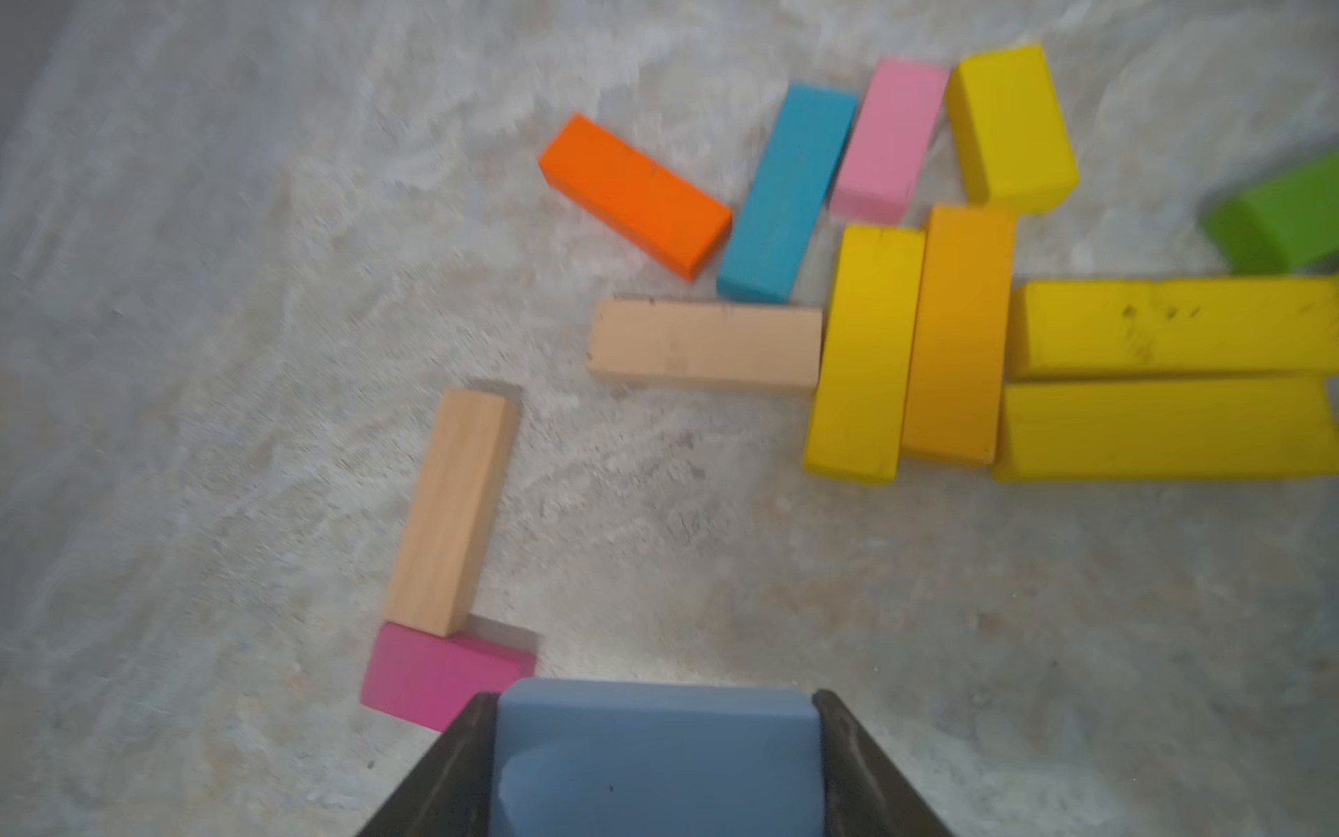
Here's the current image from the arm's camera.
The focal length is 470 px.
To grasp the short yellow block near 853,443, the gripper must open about 30 millimeters.
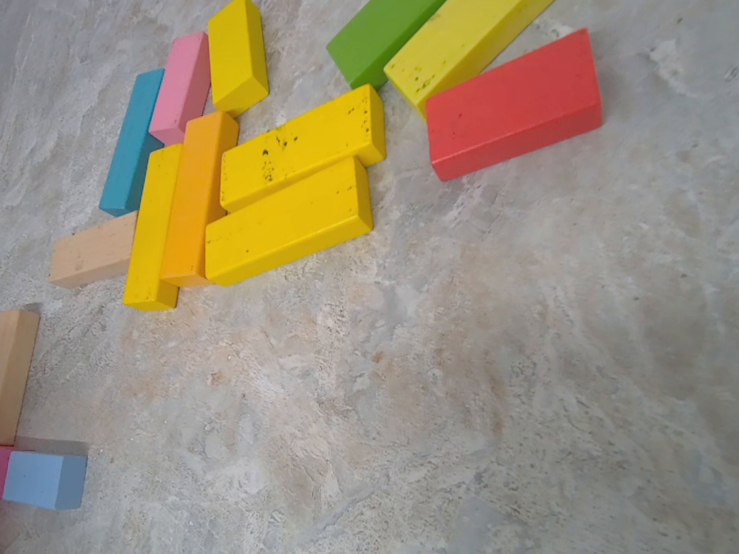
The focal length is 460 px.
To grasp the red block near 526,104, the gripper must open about 33 millimeters.
